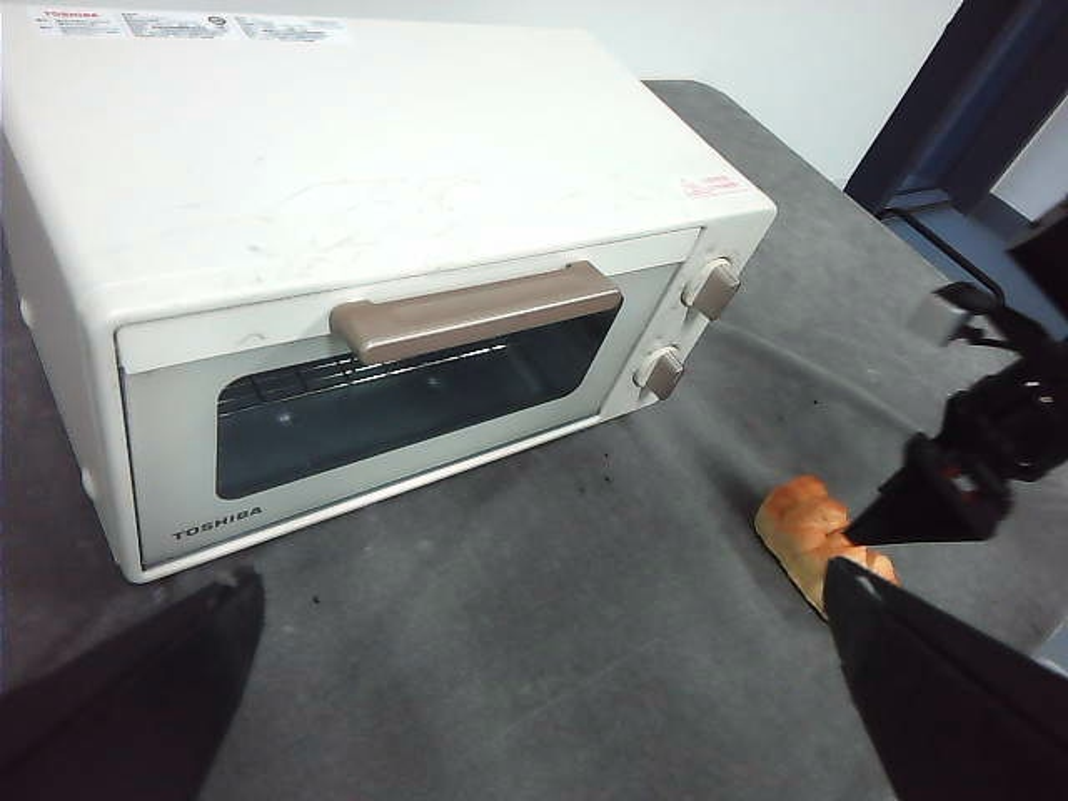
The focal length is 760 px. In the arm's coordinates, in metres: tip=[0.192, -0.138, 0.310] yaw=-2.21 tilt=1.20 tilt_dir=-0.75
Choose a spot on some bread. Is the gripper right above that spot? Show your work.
Bread: pixel (811, 531)
Where the gripper would land: below the picture
Error right in the picture ~ 0.243 m
Error up in the picture ~ 0.238 m
Picture right, in the arm's axes = (cos(yaw), sin(yaw)) = (cos(-2.21), sin(-2.21)) = (-0.597, -0.803)
Picture up, in the arm's axes = (-sin(yaw), cos(yaw)) = (0.803, -0.597)
Move = error right * picture right + error up * picture up = 0.243 * (-0.597, -0.803) + 0.238 * (0.803, -0.597) = (0.046, -0.337) m
Goal = tip + move = (0.192, -0.138) + (0.046, -0.337) = (0.238, -0.475) m
Length of the move = sqrt(0.046**2 + (-0.337)**2) = 0.340 m
Lined up (within 0.02 m)? 0.340 >= 0.02, so no
